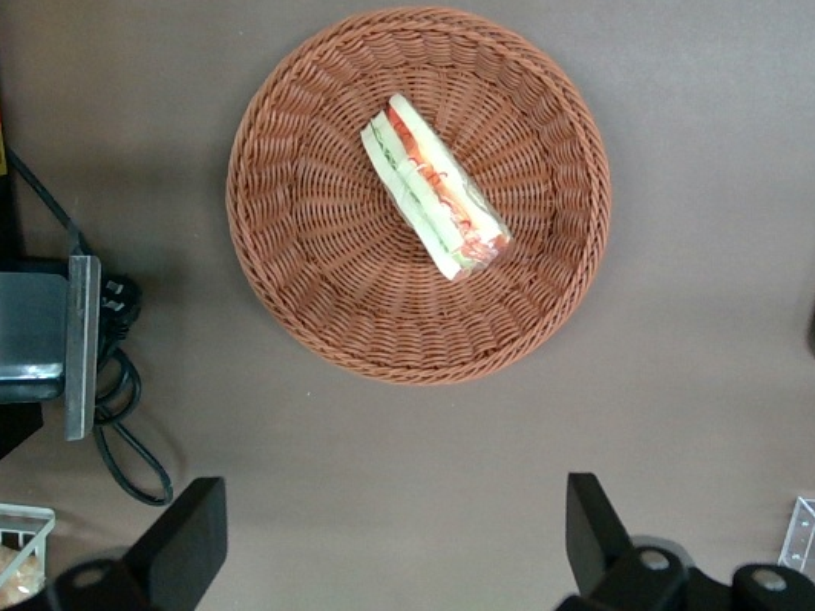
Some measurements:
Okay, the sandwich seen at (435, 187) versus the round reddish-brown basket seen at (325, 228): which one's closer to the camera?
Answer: sandwich
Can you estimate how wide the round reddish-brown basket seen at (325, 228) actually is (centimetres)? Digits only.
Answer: 29.4
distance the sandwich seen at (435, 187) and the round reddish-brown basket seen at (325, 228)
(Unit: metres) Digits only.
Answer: 0.134
